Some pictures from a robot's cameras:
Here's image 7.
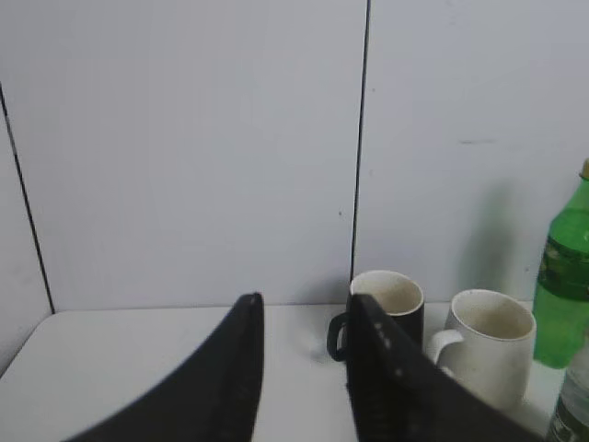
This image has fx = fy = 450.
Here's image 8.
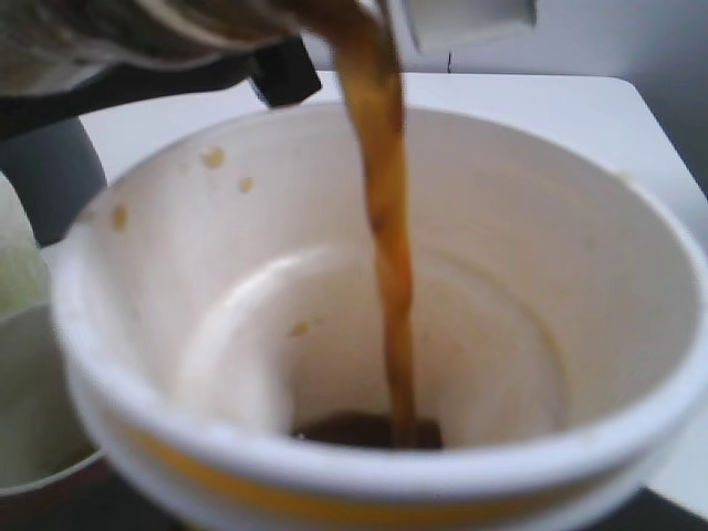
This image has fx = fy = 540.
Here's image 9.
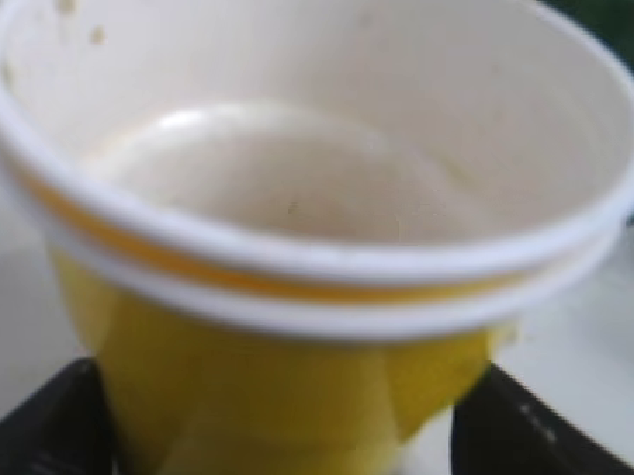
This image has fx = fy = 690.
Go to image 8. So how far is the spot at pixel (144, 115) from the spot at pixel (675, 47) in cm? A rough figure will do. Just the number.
56
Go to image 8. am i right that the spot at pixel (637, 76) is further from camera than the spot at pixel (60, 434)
Yes
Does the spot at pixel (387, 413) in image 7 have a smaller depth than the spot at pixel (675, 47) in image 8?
Yes
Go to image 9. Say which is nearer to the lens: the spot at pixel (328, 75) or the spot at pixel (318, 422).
spot at pixel (318, 422)
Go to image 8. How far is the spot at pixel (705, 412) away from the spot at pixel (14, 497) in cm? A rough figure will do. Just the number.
31
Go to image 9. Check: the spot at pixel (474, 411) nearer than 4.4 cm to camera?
No
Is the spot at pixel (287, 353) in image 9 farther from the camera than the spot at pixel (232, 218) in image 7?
No
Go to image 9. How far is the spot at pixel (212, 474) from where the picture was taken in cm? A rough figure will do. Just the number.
9
